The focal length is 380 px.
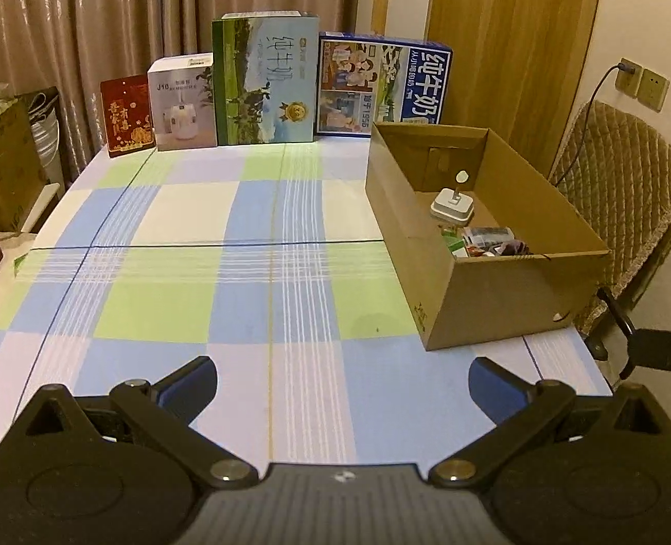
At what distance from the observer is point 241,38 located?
23.97 inches

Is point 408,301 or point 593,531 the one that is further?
point 408,301

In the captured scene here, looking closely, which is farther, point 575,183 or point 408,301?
point 575,183

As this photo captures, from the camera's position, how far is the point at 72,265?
0.477m

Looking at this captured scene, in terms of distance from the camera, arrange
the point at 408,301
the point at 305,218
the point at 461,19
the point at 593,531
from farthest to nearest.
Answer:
the point at 461,19 → the point at 305,218 → the point at 408,301 → the point at 593,531

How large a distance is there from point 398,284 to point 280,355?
0.601 feet

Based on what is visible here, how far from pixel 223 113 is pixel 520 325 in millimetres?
662

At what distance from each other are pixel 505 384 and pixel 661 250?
894 millimetres

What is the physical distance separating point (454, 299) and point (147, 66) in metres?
1.667

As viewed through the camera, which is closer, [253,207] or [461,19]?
[253,207]

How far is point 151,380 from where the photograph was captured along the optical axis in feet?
1.191

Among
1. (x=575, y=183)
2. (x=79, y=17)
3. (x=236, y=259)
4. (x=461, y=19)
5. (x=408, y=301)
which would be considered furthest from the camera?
(x=79, y=17)

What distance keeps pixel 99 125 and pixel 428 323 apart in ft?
5.816

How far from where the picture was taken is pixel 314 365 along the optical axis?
39.7 centimetres

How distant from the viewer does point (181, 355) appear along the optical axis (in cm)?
39.1

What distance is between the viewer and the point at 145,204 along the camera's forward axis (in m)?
0.594

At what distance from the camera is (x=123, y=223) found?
55.4cm

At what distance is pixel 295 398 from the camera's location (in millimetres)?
367

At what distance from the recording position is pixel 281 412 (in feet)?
1.160

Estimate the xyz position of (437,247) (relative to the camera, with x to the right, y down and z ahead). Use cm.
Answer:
(9.8, -2.4, 35.8)

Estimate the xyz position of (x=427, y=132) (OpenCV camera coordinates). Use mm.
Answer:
(149, -228, 586)

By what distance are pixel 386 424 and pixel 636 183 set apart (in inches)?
31.71

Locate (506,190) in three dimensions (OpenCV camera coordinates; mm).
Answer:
(279, -134, 573)
